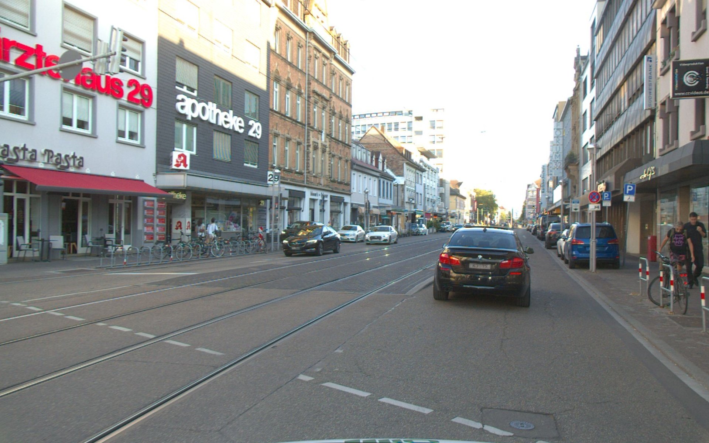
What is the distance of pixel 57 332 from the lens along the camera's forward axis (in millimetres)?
8153

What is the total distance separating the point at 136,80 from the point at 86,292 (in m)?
16.9

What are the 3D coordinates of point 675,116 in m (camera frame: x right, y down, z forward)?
(13.18, -4.04, 24.89)

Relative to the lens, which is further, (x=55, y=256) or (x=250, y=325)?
(x=55, y=256)

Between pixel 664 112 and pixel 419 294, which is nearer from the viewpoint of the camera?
pixel 419 294

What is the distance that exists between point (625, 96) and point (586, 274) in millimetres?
20534

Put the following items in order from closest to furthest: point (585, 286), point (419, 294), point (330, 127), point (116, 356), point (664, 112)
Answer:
point (116, 356) → point (419, 294) → point (585, 286) → point (664, 112) → point (330, 127)

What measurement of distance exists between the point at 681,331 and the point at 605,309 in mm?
2537

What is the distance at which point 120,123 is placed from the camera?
26.6 m

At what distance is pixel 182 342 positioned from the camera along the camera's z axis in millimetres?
7467

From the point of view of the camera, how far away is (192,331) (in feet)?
26.9

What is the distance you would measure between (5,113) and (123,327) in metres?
15.8

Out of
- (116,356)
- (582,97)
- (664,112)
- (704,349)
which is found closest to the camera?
(116,356)

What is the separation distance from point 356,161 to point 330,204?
36.9 feet

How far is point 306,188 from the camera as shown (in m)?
48.9

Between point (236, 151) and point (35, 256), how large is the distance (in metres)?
16.3

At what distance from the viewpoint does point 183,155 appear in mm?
29179

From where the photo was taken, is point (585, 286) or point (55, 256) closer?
point (585, 286)

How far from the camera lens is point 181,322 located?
8884mm

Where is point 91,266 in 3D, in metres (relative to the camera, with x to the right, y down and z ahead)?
(-9.33, 1.62, 20.66)

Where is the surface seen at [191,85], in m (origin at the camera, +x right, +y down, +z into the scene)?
(-9.01, -6.74, 31.82)

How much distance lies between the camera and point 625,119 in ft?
116

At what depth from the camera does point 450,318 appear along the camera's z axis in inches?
385
